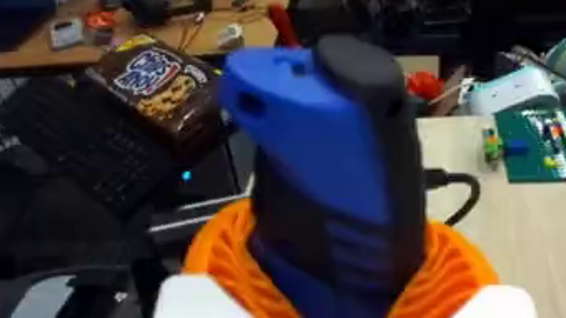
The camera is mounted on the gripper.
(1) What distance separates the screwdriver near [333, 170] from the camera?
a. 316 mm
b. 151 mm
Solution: b
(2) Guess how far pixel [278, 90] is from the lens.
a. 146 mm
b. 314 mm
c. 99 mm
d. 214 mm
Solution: a
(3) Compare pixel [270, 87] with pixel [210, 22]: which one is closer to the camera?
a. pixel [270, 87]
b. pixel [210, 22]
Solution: a
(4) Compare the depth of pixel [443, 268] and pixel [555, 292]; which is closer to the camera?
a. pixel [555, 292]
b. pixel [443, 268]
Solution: b
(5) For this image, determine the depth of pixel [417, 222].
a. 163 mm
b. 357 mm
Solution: a
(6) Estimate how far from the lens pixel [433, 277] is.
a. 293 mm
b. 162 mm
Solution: b
